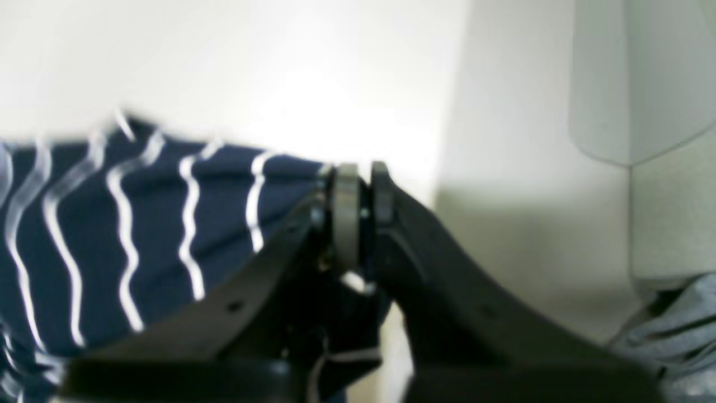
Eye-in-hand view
Operator: What depth would a depth sensor at the camera report for the point at (239, 310)?
Robot: 5.7 cm.
Operator: What's the spatial distance between the point at (438, 385) and the point at (210, 339)?
Robot: 3.6 cm.
Operator: What's the z-distance of the point at (210, 339) from the camera?
Robot: 5.0 cm.
Operator: Tell me the distance between the camera and the point at (438, 385).
Robot: 3.8 cm.
